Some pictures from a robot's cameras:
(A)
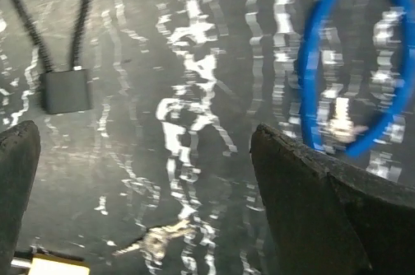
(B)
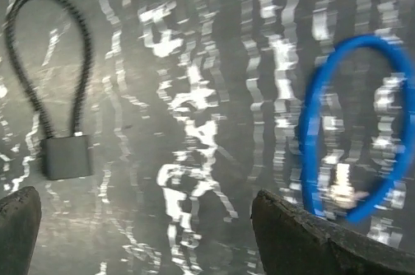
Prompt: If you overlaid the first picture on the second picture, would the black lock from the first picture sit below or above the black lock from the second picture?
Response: Above

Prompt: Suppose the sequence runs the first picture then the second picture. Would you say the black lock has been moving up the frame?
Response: No

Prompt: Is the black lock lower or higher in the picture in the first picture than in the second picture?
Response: Higher

